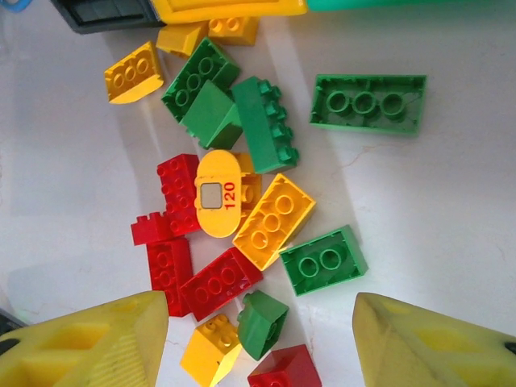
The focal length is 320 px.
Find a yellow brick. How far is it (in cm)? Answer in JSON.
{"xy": [135, 76], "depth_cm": 27.8}
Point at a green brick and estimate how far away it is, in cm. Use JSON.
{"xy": [330, 260], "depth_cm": 20.7}
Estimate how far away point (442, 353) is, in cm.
6.1
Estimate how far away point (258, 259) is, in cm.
22.7
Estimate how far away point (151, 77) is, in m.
0.268
